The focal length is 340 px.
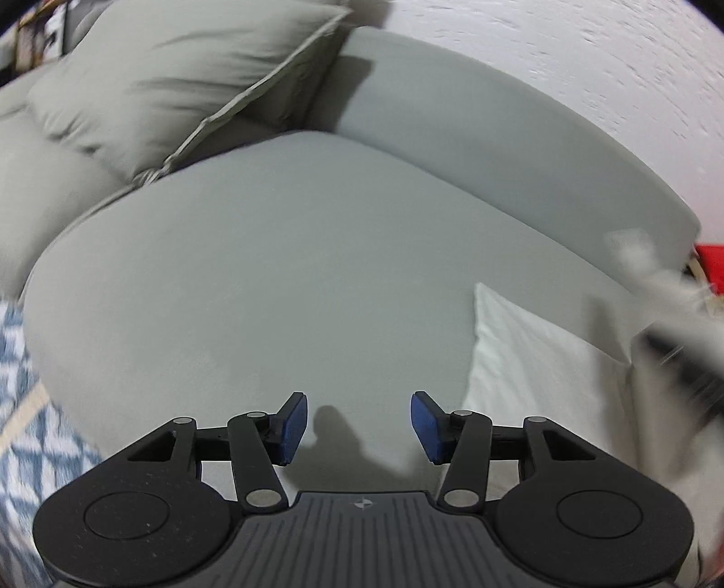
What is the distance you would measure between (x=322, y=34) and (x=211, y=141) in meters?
0.264

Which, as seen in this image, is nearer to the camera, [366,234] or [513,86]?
[366,234]

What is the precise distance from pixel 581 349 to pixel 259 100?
0.673 m

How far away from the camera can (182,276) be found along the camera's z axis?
25.7 centimetres

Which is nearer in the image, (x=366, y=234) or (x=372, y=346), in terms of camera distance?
(x=372, y=346)

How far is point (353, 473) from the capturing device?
178 mm

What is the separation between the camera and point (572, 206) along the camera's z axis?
523 mm

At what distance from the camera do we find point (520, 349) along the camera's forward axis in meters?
0.290

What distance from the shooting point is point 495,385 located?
0.792 ft

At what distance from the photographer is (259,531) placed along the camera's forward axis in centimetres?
4.7

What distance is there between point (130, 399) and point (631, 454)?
1.422 feet

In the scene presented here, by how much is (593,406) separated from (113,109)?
71.8cm

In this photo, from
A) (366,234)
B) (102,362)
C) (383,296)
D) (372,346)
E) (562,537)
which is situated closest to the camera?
(562,537)

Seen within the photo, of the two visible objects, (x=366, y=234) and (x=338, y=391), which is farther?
(x=366, y=234)

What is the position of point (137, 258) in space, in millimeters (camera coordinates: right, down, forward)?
(-205, -36, 258)

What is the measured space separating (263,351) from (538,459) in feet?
0.645

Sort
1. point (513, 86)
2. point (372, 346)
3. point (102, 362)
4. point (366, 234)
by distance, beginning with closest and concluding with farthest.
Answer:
point (102, 362), point (372, 346), point (366, 234), point (513, 86)

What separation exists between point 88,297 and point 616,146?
813mm

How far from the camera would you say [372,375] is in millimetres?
238

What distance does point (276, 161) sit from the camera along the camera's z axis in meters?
0.455

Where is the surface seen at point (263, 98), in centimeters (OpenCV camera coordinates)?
(-19.0, -38.5, 55.8)

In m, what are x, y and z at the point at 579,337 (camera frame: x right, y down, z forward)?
(0.267, 0.048, 0.349)

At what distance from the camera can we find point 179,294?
243mm
